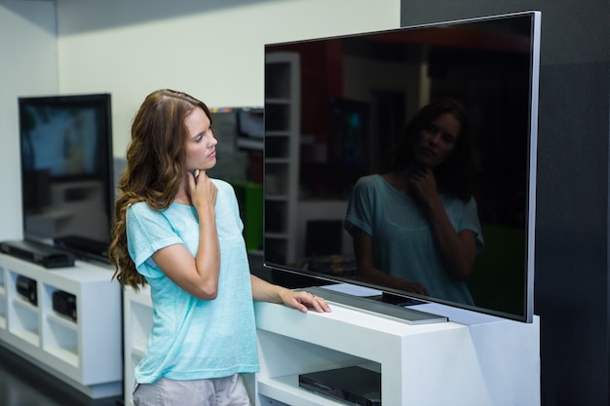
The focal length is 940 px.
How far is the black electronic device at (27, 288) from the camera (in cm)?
489.1
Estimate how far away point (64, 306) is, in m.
4.508
